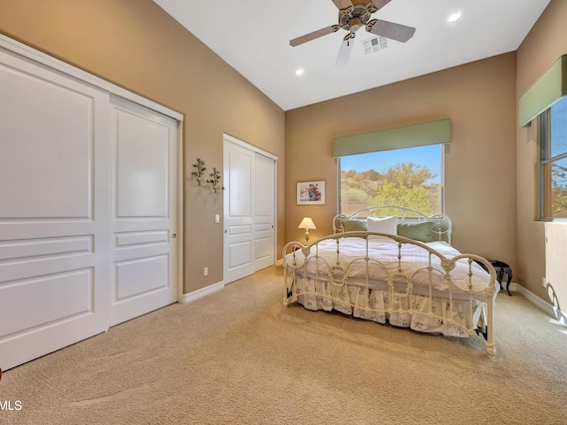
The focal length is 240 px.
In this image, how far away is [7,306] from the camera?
1.63m

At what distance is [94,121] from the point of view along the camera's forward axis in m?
2.13

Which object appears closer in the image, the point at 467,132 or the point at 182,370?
the point at 182,370

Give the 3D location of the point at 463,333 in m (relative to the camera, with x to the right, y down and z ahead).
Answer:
(1.57, 1.07, 2.19)

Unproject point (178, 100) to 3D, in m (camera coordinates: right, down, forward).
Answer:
(-1.34, -1.42, 2.92)

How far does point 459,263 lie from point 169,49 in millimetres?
4014

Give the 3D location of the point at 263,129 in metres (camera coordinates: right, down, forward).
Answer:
(-0.42, -1.64, 4.71)

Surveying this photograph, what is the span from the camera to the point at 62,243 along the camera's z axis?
75.3 inches

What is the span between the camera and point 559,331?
97.2 inches

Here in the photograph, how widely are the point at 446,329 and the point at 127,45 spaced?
4.17 meters

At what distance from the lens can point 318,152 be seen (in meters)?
5.18

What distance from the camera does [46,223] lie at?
1821 mm

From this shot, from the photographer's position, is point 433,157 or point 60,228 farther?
point 433,157

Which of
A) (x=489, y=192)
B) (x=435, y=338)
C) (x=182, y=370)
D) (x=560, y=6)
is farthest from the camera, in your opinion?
(x=489, y=192)

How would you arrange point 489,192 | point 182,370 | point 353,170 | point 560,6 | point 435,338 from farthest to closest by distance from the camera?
point 353,170 → point 489,192 → point 560,6 → point 435,338 → point 182,370

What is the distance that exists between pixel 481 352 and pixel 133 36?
14.5 ft

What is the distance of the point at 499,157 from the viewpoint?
152 inches

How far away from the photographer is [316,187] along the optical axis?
5.19 meters

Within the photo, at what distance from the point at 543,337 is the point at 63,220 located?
4.44m

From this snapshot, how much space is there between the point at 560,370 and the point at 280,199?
4324mm

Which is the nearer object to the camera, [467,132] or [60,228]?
[60,228]

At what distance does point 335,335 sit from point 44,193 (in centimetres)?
280

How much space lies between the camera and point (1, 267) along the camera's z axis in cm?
160
